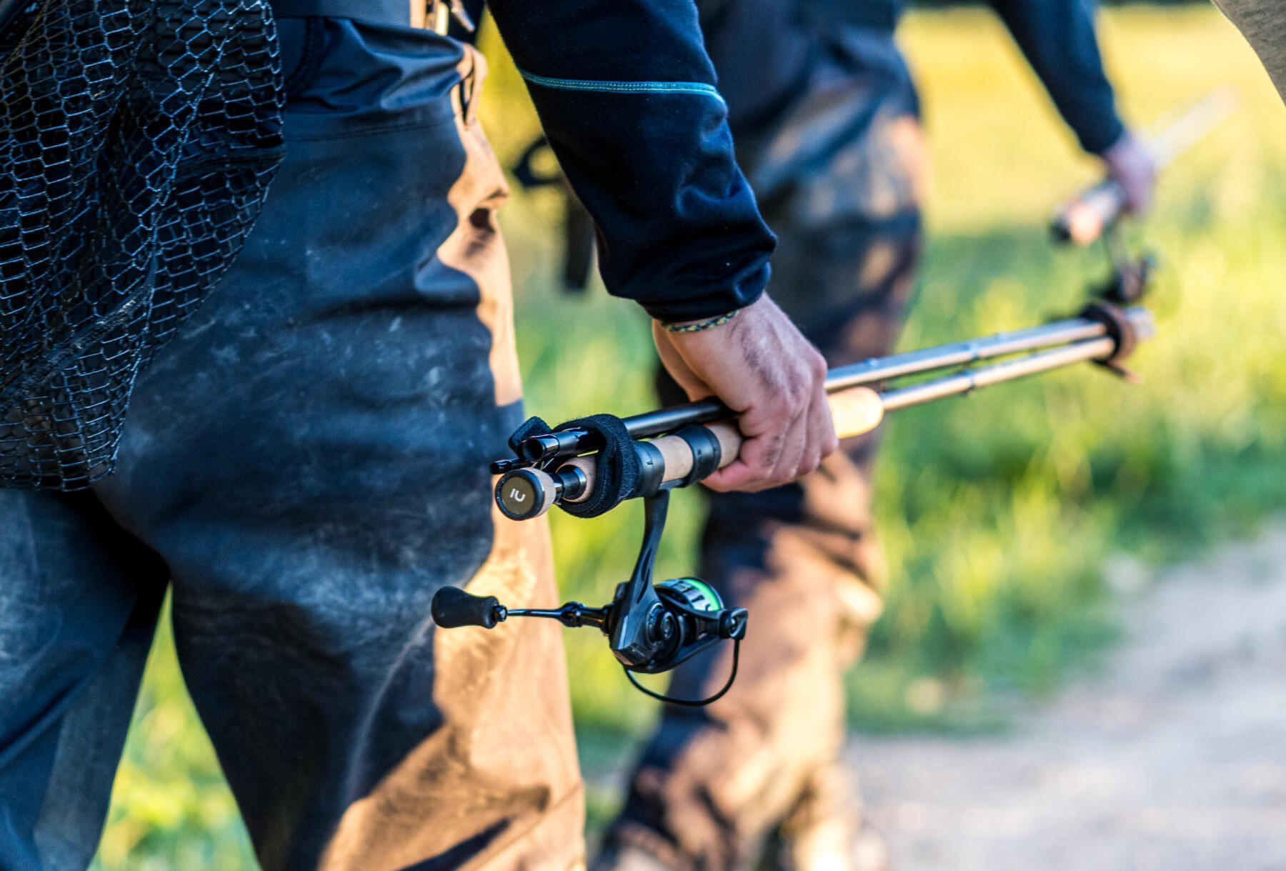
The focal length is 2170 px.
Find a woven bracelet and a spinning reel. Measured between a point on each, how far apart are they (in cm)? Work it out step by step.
Woven bracelet: pixel (700, 323), depth ~ 158.4 cm
Spinning reel: pixel (630, 615), depth ~ 156.6 cm
Gap across the image ~ 21.7 cm
Depth gap = 158.4 - 156.6 = 1.8 cm
Straight-line distance = sqrt(gap across the image**2 + depth gap**2) = sqrt(21.7**2 + 1.8**2) = 21.8 cm
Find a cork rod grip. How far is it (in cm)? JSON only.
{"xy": [729, 436], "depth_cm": 162.6}
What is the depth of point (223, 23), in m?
1.484
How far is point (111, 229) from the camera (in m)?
1.490
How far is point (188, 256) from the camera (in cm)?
150.8
